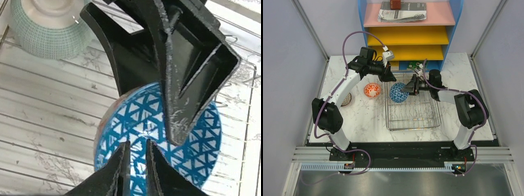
1. how far is the pale green bowl located at (47, 21) away from the gripper tips
0.233 m
